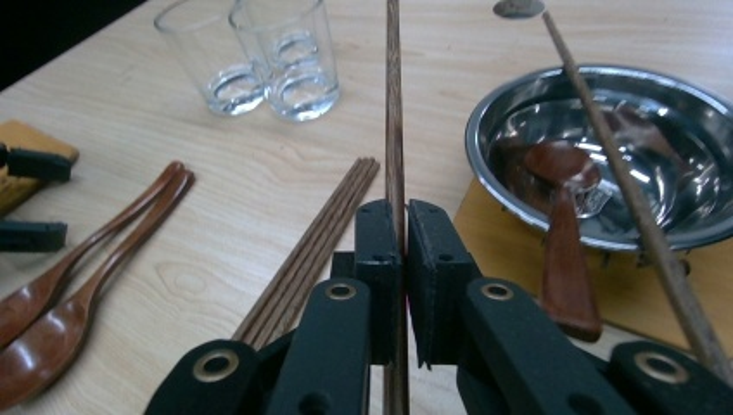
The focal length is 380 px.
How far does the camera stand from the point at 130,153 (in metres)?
0.338

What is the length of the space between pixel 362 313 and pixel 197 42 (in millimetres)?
302

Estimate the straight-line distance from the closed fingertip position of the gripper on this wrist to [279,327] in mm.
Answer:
122

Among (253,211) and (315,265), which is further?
(253,211)

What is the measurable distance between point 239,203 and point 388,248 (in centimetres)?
21.8

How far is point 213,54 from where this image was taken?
305mm

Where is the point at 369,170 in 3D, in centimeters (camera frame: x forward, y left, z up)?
(26.8, -0.3, 2.6)

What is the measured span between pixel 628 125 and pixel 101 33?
651 millimetres

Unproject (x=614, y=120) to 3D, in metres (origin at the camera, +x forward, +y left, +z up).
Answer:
(0.227, -0.152, 0.053)

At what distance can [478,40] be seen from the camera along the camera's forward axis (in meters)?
0.357

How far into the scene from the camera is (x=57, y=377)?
213mm

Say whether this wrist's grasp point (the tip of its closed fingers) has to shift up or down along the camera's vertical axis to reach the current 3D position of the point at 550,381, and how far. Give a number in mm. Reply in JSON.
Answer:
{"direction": "down", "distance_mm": 16}

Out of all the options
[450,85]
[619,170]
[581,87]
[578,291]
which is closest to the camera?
[578,291]

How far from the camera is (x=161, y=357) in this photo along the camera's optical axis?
0.210m

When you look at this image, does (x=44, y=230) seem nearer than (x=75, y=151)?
Yes

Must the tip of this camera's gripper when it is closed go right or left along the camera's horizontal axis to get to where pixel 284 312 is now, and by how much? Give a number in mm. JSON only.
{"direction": "left", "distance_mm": 54}

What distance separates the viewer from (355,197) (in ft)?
0.829

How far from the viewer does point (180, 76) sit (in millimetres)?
412

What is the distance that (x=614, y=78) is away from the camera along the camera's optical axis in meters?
0.222

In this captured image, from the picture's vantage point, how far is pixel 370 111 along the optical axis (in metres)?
0.316

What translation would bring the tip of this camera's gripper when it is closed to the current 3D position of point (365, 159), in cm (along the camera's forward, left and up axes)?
(16.2, 0.9, 4.1)

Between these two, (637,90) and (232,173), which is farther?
(232,173)

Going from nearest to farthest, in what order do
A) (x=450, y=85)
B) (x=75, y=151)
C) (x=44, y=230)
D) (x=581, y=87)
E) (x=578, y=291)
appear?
(x=578, y=291) < (x=581, y=87) < (x=44, y=230) < (x=450, y=85) < (x=75, y=151)

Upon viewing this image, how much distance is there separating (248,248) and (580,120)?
8.98 inches

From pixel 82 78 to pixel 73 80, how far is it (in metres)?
0.012

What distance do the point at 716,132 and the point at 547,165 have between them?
79 millimetres

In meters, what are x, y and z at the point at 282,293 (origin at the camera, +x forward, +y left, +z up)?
(0.217, 0.048, -0.050)
